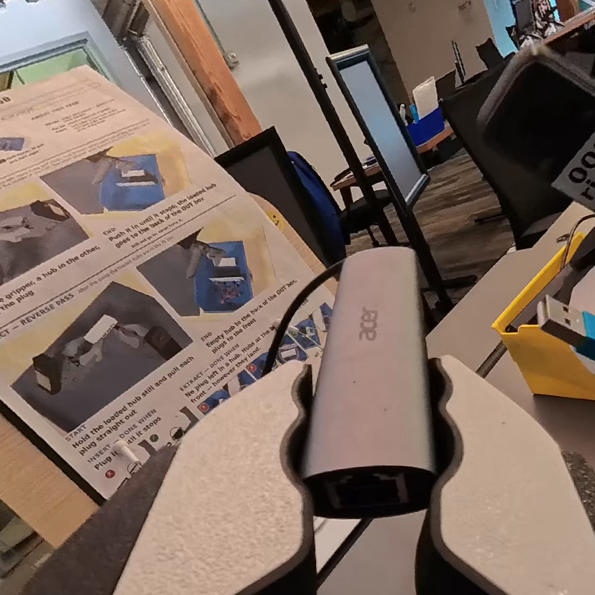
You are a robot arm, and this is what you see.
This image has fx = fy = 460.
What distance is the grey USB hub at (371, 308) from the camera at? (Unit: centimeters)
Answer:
It's 13.4 cm away.
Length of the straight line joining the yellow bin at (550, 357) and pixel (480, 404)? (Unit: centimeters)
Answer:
About 39.6 cm.
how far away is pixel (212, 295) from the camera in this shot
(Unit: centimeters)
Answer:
Roughly 45.8 cm.
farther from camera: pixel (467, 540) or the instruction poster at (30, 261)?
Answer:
The instruction poster at (30, 261), by depth.
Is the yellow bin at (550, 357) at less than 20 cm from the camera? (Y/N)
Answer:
N
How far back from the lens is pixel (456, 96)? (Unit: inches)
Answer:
Close to 55.3 in.
